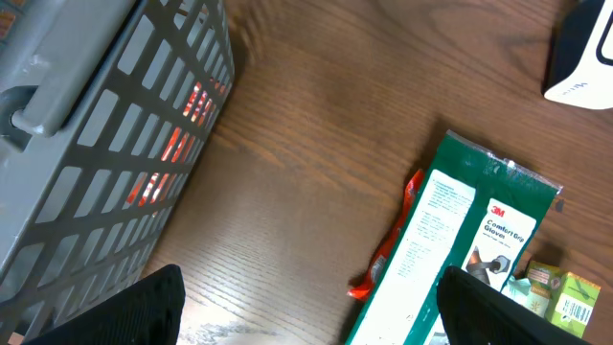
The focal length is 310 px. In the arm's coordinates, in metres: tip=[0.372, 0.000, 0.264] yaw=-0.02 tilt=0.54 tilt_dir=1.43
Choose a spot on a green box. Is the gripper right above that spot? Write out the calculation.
Green box: pixel (573, 297)
Where the gripper would land: (291, 220)
Error right in the picture: about 0.293 m
Error up in the picture: about -0.075 m
Picture right, in the arm's axes = (cos(yaw), sin(yaw)) = (cos(-0.02), sin(-0.02)) = (1.000, -0.020)
Picture up, in the arm's axes = (-sin(yaw), cos(yaw)) = (0.020, 1.000)
Move = error right * picture right + error up * picture up = 0.293 * (1.000, -0.020) + (-0.075) * (0.020, 1.000) = (0.291, -0.081) m
New position = tip + move = (0.372, 0.000) + (0.291, -0.081) = (0.663, -0.081) m
Distance to move = sqrt(0.291^2 + (-0.081)^2) = 0.302 m
Lined up (within 0.02 m)? 0.302 >= 0.02, so no
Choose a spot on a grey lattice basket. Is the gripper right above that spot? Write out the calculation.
Grey lattice basket: pixel (97, 159)
Where the gripper would land: (291, 220)
Error right in the picture: about -0.096 m
Error up in the picture: about 0.044 m
Picture right, in the arm's axes = (cos(yaw), sin(yaw)) = (cos(-0.02), sin(-0.02)) = (1.000, -0.020)
Picture up, in the arm's axes = (-sin(yaw), cos(yaw)) = (0.020, 1.000)
Move = error right * picture right + error up * picture up = -0.096 * (1.000, -0.020) + 0.044 * (0.020, 1.000) = (-0.095, 0.046) m
New position = tip + move = (0.372, 0.000) + (-0.095, 0.046) = (0.277, 0.046) m
Distance to move = sqrt((-0.095)^2 + 0.046^2) = 0.106 m
Lined up (within 0.02 m)? 0.106 >= 0.02, so no
